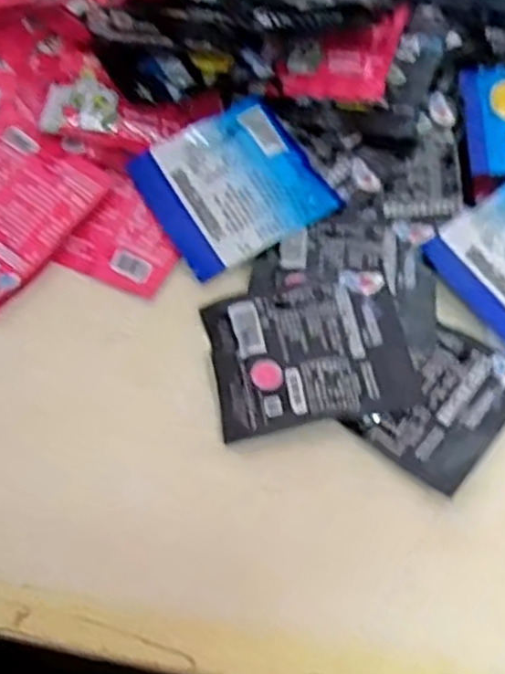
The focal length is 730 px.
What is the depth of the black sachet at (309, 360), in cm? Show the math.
Edge pixels: (213, 374), (405, 337)
True size: about 10.6 cm
Size in the image = sqrt((405 - 213)^2 + (374 - 337)^2) = 196 px
Depth = focal length * true size / size in the image = 730 * 10.6 / 196 = 39.5 cm
